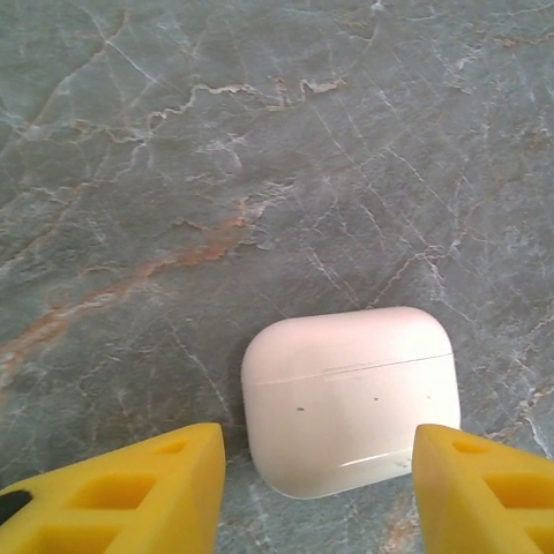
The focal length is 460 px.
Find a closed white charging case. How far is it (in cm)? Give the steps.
Pixel: (351, 398)
Opposite edges: (340, 315), (362, 486)
Apparent span = sqrt((362 - 340)^2 + (486 - 315)^2) = 172 px
Actual span ≈ 4.3 cm
Depth = focal length * actual span / apparent span = 460 * 4.3 / 172 = 11.5 cm
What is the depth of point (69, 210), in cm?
11.5
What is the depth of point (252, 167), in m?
0.135
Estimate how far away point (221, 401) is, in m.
0.120
